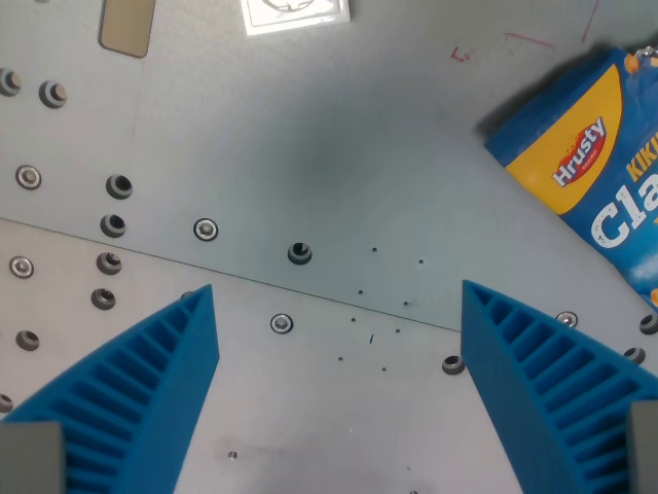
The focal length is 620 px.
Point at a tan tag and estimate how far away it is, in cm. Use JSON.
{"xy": [125, 25], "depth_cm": 43.4}
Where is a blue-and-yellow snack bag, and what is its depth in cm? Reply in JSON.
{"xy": [595, 170], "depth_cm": 45.5}
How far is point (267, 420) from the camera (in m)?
0.588
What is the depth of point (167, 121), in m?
0.464
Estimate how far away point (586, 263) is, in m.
0.523
